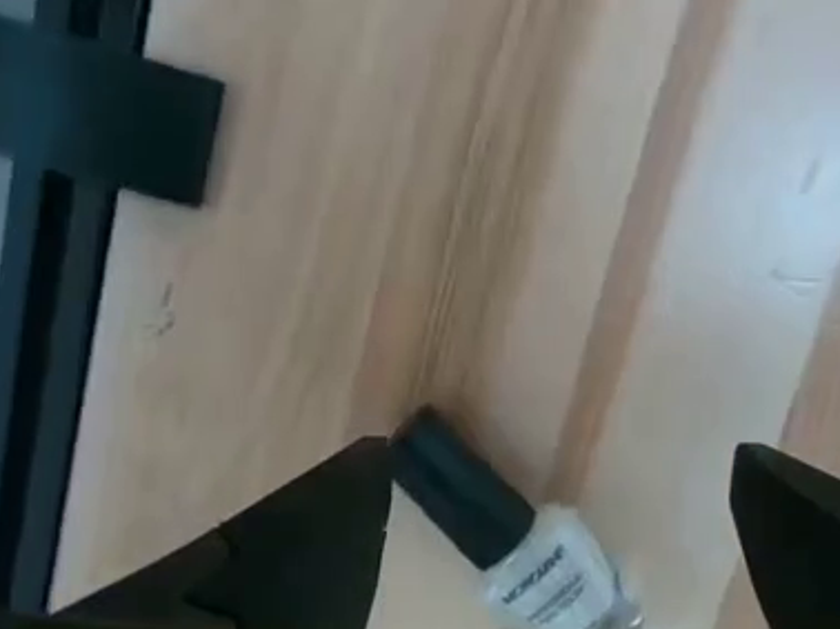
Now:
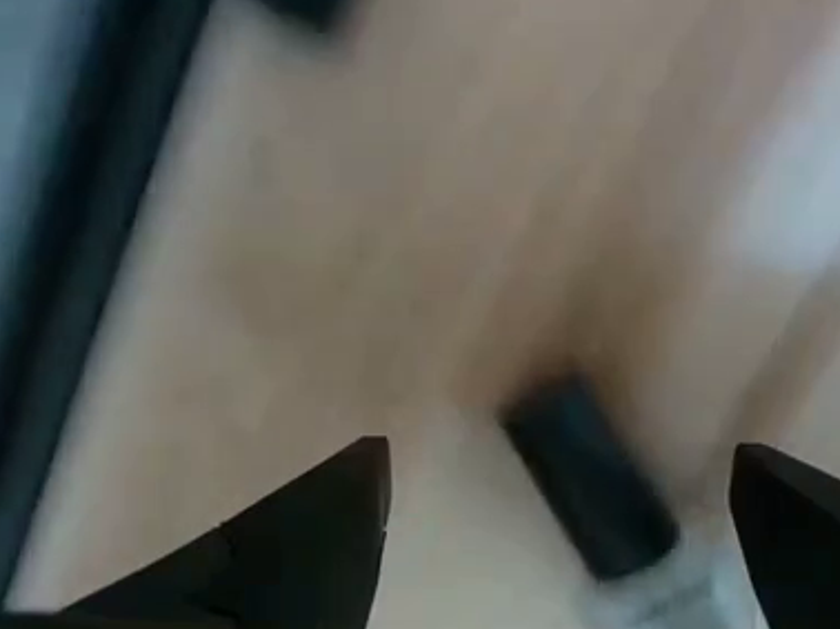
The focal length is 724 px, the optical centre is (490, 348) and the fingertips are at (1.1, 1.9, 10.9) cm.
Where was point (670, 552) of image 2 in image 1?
[529, 533]
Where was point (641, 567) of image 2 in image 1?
[509, 552]
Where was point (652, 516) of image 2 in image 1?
[515, 510]
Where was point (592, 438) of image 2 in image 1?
[463, 457]
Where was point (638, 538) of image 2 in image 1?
[505, 529]
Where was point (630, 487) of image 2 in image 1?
[495, 491]
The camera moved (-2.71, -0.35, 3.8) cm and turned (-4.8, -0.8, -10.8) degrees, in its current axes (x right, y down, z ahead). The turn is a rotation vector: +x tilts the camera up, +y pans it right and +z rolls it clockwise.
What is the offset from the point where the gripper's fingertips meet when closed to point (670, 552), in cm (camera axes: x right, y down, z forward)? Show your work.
In image 1: (529, 533)
Lens distortion: small
With the camera's turn undone = (529, 533) rotated by (4.8, 0.8, 10.8) degrees = (509, 475)
Shift in x = 509 − 670 = -161 px
Pixels from centre = 509 − 490 = 19 px
Depth = (focal length × move right − pixels from centre × move ahead) ÷ shift = (724 × (-2.71) − 19 × 3.8) ÷ (-161) = (-1962.04 − 72.2) ÷ (-161) = -2034.24 ÷ (-161) = 12.6 cm
Right of the camera = (x − centre x) × depth ÷ focal length = (670 − 490) × 12.6 ÷ 724 = 3.1 cm
Down from the camera = (y − centre y) × depth ÷ focal length = (552 − 348) × 12.6 ÷ 724 = 3.6 cm
From the fingertips = (right, down, depth) − fingertips = (3.1, 3.6, 12.6) − (1.1, 1.9, 10.9) = (2.0, 1.7, 1.7) cm
Between the fingers? no
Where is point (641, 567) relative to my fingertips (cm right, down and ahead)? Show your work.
In image 1: (509, 552)
Lens distortion: small
With the camera's turn undone = (509, 552) rotated by (4.8, 0.8, 10.8) degrees = (486, 489)
Shift in x = 486 − 641 = -155 px
Pixels from centre = 486 − 490 = -4 px
Depth = (focal length × move right − pixels from centre × move ahead) ÷ shift = (724 × (-2.71) − (-4) × 3.8) ÷ (-155) = (-1962.04 − (-15.2)) ÷ (-155) = -1946.84 ÷ (-155) = 12.6 cm
Right of the camera = (x − centre x) × depth ÷ focal length = (641 − 490) × 12.6 ÷ 724 = 2.6 cm
Down from the camera = (y − centre y) × depth ÷ focal length = (567 − 348) × 12.6 ÷ 724 = 3.8 cm
From the fingertips = (right, down, depth) − fingertips = (2.6, 3.8, 12.6) − (1.1, 1.9, 10.9) = (1.5, 1.9, 1.7) cm
Between the fingers? no
